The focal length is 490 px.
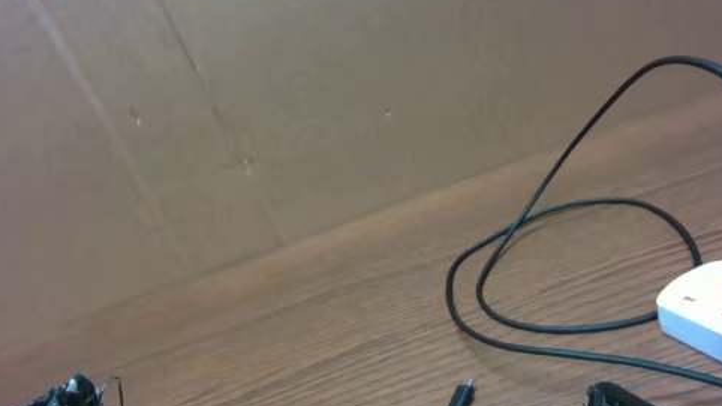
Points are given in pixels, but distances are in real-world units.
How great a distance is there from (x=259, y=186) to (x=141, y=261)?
212 mm

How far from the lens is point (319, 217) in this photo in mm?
652

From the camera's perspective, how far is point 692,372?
0.27 metres

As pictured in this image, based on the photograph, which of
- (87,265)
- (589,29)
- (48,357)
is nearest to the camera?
(589,29)

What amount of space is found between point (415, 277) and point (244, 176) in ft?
0.93

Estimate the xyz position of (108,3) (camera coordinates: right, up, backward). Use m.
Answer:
(-0.289, 0.228, -0.557)

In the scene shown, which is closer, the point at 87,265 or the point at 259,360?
the point at 259,360

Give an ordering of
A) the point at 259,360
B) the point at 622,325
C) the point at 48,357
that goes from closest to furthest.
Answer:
the point at 622,325 → the point at 259,360 → the point at 48,357

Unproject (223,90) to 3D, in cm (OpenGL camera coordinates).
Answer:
(-16.6, 13.6, -59.3)

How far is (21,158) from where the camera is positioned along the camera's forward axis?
2.047 feet

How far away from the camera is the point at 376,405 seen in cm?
34.2

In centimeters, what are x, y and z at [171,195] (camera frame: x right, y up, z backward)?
(-25.3, 1.0, -64.3)

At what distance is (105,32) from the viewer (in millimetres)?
568

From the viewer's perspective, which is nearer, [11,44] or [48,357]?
[11,44]

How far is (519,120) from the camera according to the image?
23.73 inches

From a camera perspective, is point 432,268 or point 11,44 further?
point 11,44

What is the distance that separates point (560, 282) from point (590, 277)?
0.87 inches

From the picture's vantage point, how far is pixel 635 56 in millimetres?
575

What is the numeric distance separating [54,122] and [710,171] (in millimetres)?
723

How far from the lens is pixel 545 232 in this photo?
0.45 metres

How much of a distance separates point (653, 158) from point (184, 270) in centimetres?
59.5

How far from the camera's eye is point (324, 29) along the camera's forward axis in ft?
1.86

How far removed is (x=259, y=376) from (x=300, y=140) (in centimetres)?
30.1
